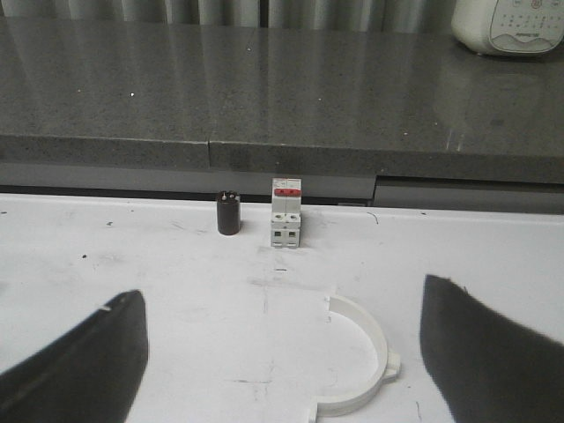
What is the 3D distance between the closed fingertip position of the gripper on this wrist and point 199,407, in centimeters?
29.6

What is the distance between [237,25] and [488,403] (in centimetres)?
116.9

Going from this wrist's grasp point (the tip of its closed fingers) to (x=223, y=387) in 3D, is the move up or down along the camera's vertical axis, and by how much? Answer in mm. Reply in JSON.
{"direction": "down", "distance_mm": 131}

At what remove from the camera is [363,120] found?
628 millimetres

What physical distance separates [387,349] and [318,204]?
0.266 m

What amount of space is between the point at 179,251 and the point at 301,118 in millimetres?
258

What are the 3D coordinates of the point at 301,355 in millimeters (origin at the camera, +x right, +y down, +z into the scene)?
(21, 146, 412)

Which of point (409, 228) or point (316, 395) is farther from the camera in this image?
point (409, 228)

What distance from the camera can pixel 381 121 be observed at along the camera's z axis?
62.7 centimetres

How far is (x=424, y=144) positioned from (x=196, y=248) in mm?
321

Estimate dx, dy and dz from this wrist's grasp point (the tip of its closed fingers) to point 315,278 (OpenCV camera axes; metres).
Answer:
(0.038, 0.057, 0.379)

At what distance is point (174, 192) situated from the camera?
0.621m

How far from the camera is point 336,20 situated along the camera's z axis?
3.664ft

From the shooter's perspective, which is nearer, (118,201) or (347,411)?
(347,411)

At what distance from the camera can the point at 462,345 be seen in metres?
0.096

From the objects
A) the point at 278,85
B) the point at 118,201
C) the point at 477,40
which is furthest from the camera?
the point at 477,40

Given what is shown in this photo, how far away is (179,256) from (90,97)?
0.322 meters

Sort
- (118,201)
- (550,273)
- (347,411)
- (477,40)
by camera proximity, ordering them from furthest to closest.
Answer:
1. (477,40)
2. (118,201)
3. (550,273)
4. (347,411)

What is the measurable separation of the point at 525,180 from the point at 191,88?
20.16 inches

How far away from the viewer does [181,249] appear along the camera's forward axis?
1.738ft

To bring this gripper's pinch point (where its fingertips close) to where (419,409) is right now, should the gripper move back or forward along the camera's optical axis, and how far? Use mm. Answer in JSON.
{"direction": "forward", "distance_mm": 255}

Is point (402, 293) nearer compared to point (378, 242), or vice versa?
point (402, 293)

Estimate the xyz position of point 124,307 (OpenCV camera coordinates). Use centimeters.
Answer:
(-3.6, 2.5, 10.2)

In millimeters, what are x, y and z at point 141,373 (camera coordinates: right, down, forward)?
(-36, 44, 113)

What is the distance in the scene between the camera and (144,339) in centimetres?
11.6

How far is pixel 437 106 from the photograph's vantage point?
2.218 feet

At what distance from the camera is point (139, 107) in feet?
2.130
